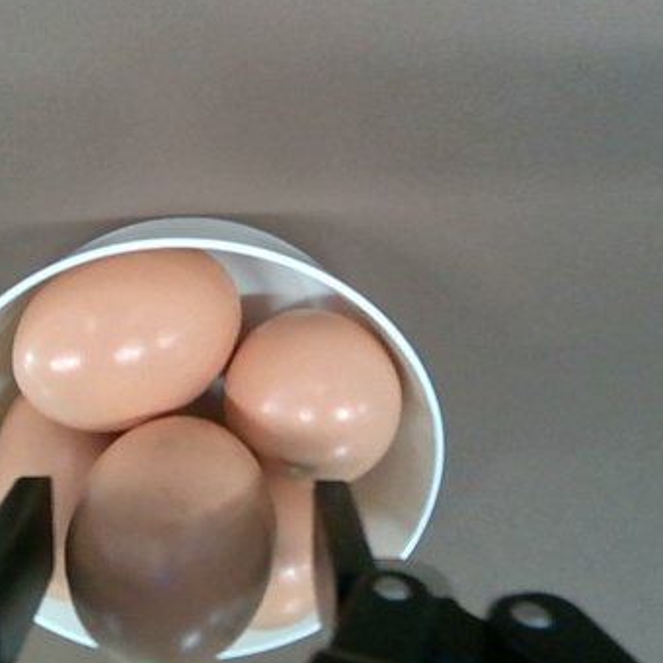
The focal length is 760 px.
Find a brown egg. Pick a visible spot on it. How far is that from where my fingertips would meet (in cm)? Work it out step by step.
Where the fingertips would meet: at (187, 517), depth ≈ 16.4 cm
Brown egg: at (312, 387), depth ≈ 17.6 cm
Forward = object depth − fingertip depth = 17.6 − 16.4 = 1.2 cm
Right of the fingertips ≈ 2.8 cm
Down from the fingertips ≈ -2.6 cm
Total distance = √(forward² + right² + down²) = √(1.2² + 2.8² + (-2.6)²) = 4.0 cm
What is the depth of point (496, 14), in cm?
18.3
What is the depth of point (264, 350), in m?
0.183
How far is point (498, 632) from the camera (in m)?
0.104
